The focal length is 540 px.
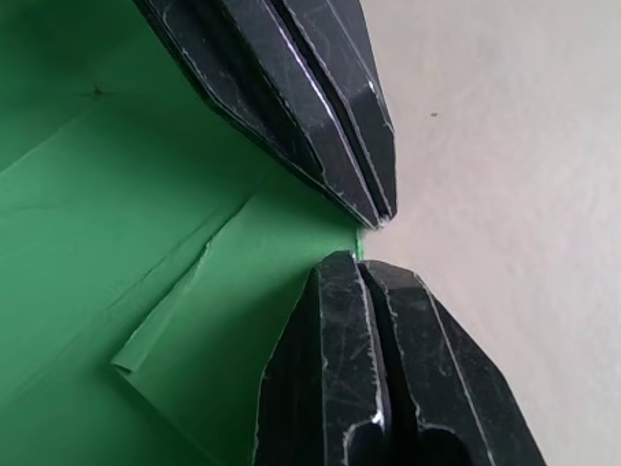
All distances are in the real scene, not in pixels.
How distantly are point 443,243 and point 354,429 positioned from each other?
6.1cm

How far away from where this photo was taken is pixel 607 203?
0.378ft

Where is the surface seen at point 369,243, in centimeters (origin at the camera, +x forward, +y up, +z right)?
(11.0, -0.2, 1.2)

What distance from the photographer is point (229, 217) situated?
107mm

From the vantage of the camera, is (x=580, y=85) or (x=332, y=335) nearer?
(x=332, y=335)

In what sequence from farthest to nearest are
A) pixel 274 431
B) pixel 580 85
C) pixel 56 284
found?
pixel 580 85 → pixel 56 284 → pixel 274 431

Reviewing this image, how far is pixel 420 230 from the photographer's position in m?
0.111

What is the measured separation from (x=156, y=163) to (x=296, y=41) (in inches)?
1.57

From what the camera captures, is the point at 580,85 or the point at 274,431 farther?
the point at 580,85

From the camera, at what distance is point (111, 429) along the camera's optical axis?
9.3 centimetres

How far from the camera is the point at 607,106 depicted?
12.4 centimetres

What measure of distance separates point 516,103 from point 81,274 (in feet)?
0.330

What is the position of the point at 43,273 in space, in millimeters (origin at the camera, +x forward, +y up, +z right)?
(102, -8, -50)

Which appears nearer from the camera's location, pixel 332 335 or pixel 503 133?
pixel 332 335

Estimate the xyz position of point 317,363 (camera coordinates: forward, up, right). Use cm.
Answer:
(6.5, -1.6, 0.1)

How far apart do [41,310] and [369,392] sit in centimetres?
6.7

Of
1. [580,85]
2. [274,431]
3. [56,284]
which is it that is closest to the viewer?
[274,431]

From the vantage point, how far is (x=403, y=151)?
0.384 ft

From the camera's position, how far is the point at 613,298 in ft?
0.355

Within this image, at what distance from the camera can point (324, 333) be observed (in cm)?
6.9

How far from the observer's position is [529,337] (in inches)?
4.12

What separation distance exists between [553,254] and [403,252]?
0.103 feet

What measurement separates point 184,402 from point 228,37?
0.062m
